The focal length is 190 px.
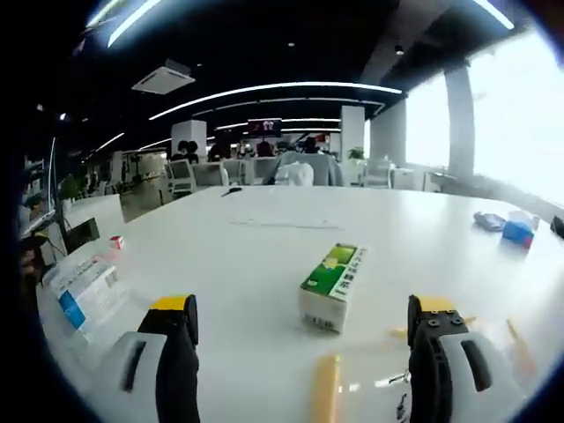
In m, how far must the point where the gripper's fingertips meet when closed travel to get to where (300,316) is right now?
0.09

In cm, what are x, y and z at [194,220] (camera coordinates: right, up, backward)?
(-33.5, -1.8, -51.3)

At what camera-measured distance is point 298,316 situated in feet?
0.66

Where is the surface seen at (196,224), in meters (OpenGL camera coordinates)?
(-0.310, -0.027, -0.485)

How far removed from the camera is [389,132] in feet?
15.35

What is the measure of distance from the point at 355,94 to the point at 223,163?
14.378ft

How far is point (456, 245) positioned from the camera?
342 mm

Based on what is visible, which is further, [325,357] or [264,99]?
[264,99]

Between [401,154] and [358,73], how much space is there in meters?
2.25

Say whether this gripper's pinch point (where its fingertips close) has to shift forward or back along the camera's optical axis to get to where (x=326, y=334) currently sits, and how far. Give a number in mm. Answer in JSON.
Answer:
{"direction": "forward", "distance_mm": 46}

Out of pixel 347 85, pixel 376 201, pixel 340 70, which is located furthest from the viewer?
pixel 347 85

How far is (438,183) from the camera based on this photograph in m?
2.32

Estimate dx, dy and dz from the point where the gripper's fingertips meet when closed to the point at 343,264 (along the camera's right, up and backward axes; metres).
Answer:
(0.038, -0.004, -0.088)

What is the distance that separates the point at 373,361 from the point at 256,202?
2.199ft

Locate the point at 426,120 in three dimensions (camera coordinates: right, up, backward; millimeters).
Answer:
(2492, 1910, -2810)

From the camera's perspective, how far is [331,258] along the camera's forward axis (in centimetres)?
22.8

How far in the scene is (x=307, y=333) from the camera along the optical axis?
0.18 meters

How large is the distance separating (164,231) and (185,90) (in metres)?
4.25

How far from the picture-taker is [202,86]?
9.561ft

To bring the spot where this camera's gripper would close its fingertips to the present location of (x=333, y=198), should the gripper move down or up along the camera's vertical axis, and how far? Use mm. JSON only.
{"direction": "up", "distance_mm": 123}

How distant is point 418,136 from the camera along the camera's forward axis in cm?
321.8

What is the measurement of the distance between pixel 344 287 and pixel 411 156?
14.594 ft

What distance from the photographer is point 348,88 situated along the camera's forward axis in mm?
4020

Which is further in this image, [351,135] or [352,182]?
[351,135]

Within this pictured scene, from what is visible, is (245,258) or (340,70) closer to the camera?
(245,258)

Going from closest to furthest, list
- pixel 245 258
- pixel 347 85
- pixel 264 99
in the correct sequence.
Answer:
pixel 245 258
pixel 347 85
pixel 264 99

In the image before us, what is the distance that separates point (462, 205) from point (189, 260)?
44.83 inches
